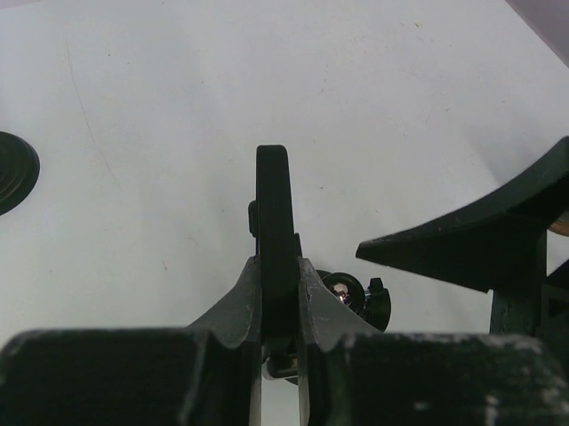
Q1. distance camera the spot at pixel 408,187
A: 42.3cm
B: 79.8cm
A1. A

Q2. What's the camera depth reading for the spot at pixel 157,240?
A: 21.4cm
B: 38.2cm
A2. B

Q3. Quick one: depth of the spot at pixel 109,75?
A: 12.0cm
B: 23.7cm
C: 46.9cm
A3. C

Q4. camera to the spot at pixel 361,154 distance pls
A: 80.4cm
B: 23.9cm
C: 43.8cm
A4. C

